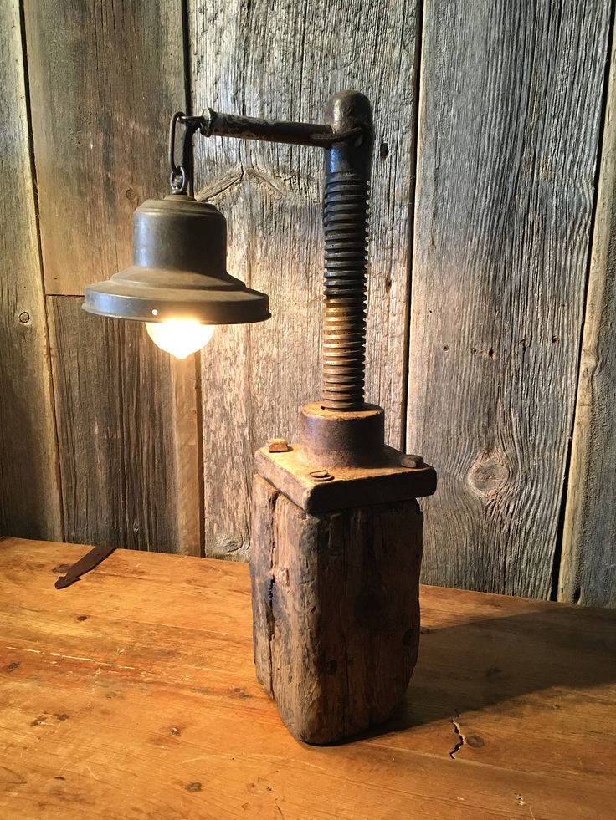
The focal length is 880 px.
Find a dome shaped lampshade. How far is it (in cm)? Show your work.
Pixel: (177, 271)
Opposite edges: (88, 286), (267, 297)
Size in the image = √((267 - 88)² + (297 - 286)²) = 179 px
True size ≈ 16.5 cm
Depth = focal length · true size / size in the image = 880 · 16.5 / 179 = 81.1 cm
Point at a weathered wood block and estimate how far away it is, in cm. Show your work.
Pixel: (333, 611)
Opposite edges: (331, 513), (338, 739)
Size in the image = √((338 - 331)² + (739 - 513)²) = 226 px
True size ≈ 23.2 cm
Depth = focal length · true size / size in the image = 880 · 23.2 / 226 = 90.3 cm
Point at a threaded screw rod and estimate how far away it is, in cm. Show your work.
Pixel: (346, 252)
Opposite edges: (341, 410), (351, 91)
Size in the image = √((351 - 341)² + (410 - 91)²) = 319 px
True size ≈ 32.9 cm
Depth = focal length · true size / size in the image = 880 · 32.9 / 319 = 90.8 cm
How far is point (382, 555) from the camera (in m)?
0.897
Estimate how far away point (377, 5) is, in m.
1.099
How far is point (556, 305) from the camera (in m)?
1.124
